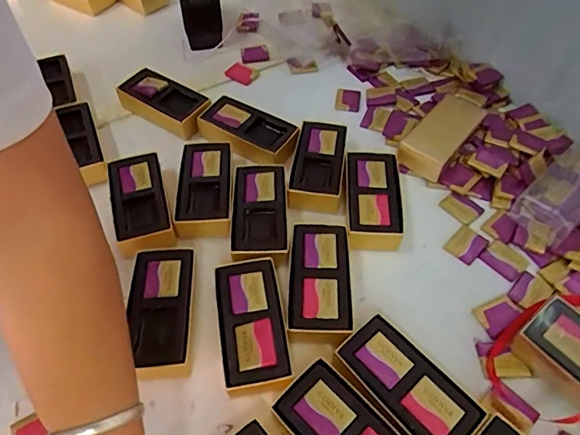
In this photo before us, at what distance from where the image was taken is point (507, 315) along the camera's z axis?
1.389 feet

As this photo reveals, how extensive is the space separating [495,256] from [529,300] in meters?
0.052

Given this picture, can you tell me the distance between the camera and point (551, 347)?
0.370m

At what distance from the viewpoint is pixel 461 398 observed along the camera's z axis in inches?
13.90

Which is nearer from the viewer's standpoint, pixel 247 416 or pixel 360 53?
pixel 247 416

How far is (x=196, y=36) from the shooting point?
679 millimetres

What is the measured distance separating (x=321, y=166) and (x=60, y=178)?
0.315 m

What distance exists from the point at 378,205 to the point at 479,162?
0.142m

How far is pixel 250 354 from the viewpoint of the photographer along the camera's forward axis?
0.372 meters

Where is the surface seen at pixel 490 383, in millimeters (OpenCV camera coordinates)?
(172, 142, 387)

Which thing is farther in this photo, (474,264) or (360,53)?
(360,53)

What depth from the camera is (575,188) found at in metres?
0.498

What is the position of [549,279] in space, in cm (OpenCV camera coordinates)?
(25.6, 6.1, 44.5)

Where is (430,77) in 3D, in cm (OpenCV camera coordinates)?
(20.0, -19.9, 64.2)

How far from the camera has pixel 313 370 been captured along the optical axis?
367 millimetres

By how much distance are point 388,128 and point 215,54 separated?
0.289 metres

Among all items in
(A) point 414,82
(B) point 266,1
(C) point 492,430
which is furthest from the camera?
(B) point 266,1

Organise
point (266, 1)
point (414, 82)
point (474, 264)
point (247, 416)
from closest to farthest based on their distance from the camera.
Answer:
point (247, 416)
point (474, 264)
point (414, 82)
point (266, 1)

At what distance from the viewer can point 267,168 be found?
50.6 centimetres

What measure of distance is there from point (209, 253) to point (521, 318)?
30.8 cm

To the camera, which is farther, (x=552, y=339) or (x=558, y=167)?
(x=558, y=167)

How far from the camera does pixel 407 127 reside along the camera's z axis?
0.584 metres

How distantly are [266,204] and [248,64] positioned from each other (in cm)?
29.8
